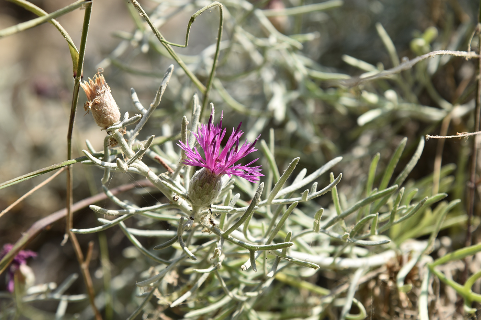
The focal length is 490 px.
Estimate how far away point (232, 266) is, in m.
0.218
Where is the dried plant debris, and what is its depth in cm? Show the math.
Position in the image: (100, 101)
Opposite edges: (93, 76), (109, 126)
Span in the image = √((109 - 93)² + (126 - 76)²) = 52 px
True span ≈ 1.7 cm
Distance = focal length × true span / span in the image = 490 × 1.7 / 52 = 16.0 cm
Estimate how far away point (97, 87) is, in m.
0.160
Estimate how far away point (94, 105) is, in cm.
15.6
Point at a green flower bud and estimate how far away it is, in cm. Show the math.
Position in the image: (204, 188)
Opposite edges: (196, 205), (211, 172)
Span in the image = √((211 - 196)² + (205 - 172)²) = 36 px
True span ≈ 1.2 cm
Distance = focal length × true span / span in the image = 490 × 1.2 / 36 = 16.3 cm
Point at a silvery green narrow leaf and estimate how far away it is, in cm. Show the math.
Position in the image: (361, 204)
Opposite edges: (323, 226), (396, 185)
Span in the image = √((396 - 323)² + (226 - 185)²) = 84 px
True span ≈ 3.2 cm
Distance = focal length × true span / span in the image = 490 × 3.2 / 84 = 18.7 cm
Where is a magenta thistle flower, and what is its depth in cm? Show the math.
Position in the image: (223, 156)
Opposite edges: (179, 141), (263, 174)
Span in the image = √((263 - 179)² + (174 - 141)²) = 90 px
True span ≈ 3.0 cm
Distance = focal length × true span / span in the image = 490 × 3.0 / 90 = 16.3 cm
